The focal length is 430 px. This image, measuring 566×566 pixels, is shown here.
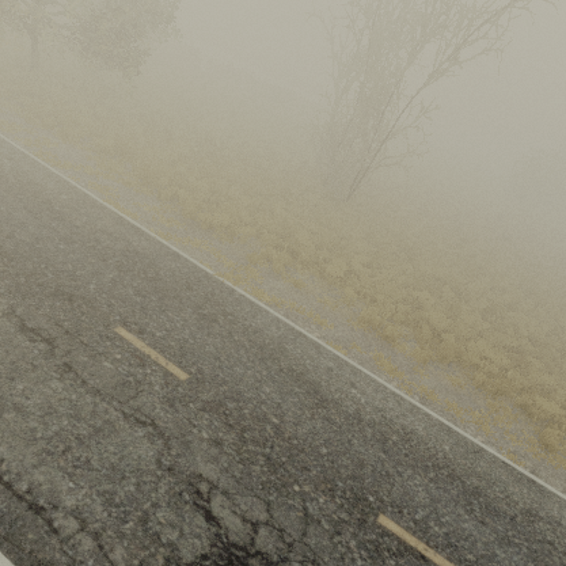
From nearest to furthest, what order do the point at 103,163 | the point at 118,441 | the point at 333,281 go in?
the point at 118,441 → the point at 333,281 → the point at 103,163

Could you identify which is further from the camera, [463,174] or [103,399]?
[463,174]

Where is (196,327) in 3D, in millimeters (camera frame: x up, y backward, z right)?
(-978, -9432, -1829)

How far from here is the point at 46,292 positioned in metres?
8.83

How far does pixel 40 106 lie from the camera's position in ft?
57.2

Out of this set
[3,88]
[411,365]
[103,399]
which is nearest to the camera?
[103,399]

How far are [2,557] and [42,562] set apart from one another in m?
0.43

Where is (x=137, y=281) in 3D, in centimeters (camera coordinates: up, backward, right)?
(1, -1017, -327)

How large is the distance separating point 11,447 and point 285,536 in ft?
13.0

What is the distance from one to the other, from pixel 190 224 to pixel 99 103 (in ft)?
37.8

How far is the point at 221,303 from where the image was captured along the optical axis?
10.6m

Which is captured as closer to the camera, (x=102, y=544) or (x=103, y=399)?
(x=102, y=544)

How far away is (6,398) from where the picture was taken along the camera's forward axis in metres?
6.65

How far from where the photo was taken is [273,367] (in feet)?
30.1

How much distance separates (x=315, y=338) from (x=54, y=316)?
566 cm

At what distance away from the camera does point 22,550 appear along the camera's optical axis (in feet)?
16.8

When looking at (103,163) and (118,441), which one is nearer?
(118,441)

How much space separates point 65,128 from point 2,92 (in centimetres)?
358

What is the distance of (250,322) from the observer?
34.0 ft

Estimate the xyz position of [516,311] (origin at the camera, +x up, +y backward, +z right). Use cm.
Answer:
(-125, -1801, 1010)

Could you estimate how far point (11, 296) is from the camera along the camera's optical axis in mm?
8422

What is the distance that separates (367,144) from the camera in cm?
2206
